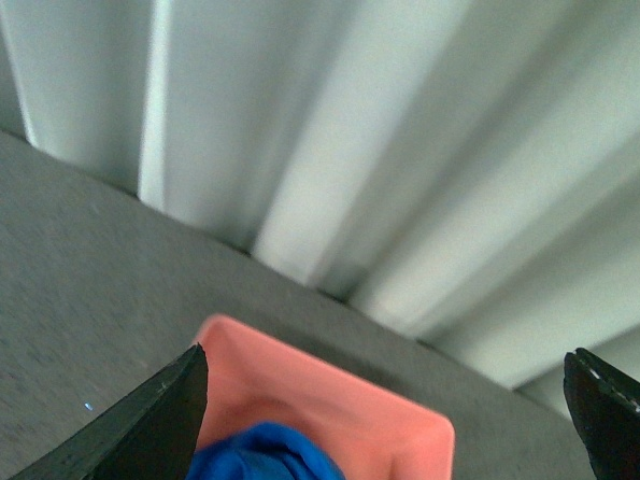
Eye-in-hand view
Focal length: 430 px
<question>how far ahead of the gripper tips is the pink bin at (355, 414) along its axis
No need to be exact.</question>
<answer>23 cm</answer>
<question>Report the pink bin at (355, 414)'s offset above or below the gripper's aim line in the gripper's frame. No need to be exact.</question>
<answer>28 cm down</answer>
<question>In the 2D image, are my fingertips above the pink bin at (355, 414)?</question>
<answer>yes</answer>
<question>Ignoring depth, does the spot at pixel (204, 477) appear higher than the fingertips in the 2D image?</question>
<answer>no</answer>
